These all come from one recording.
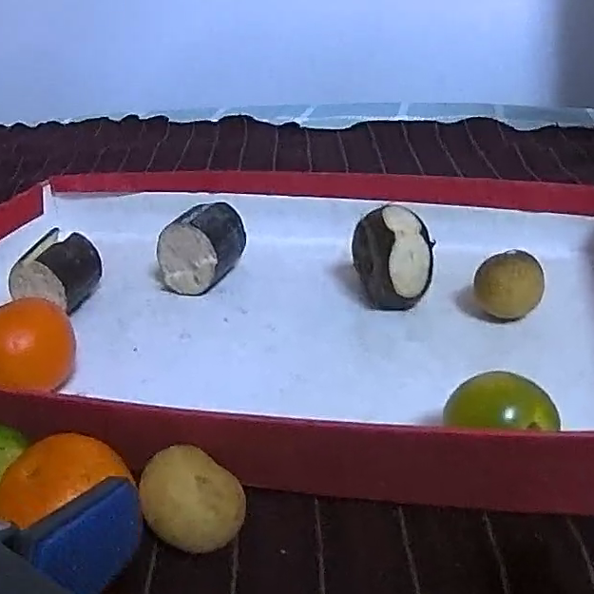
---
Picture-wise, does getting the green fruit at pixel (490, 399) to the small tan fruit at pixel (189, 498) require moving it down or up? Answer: down
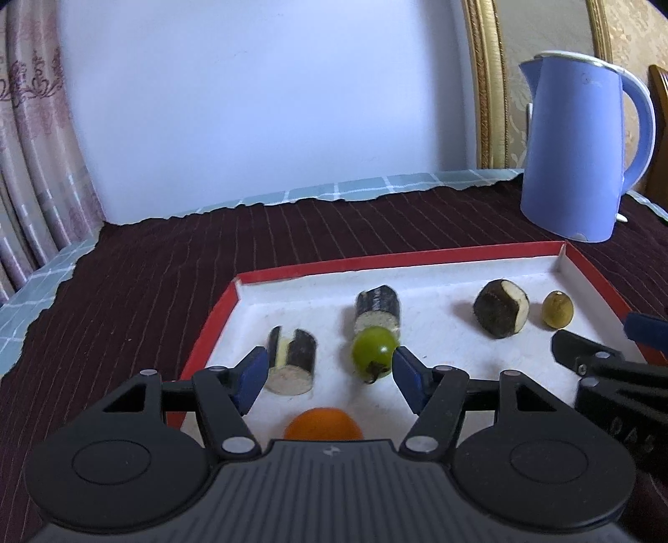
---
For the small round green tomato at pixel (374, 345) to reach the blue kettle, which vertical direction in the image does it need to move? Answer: up
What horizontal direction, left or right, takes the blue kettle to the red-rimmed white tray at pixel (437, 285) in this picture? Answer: left
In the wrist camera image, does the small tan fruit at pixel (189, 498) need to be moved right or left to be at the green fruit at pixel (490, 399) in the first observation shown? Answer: right
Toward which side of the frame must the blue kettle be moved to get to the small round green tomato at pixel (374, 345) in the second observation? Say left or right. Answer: left
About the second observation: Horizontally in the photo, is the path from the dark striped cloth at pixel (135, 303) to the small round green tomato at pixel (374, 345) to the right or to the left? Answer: right
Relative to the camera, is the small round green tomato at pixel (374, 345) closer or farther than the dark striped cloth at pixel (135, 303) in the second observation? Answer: closer
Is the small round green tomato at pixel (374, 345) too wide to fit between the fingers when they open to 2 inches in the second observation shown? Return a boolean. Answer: false
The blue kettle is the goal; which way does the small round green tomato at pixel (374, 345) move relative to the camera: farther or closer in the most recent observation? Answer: farther
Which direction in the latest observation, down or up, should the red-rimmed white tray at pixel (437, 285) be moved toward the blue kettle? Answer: up
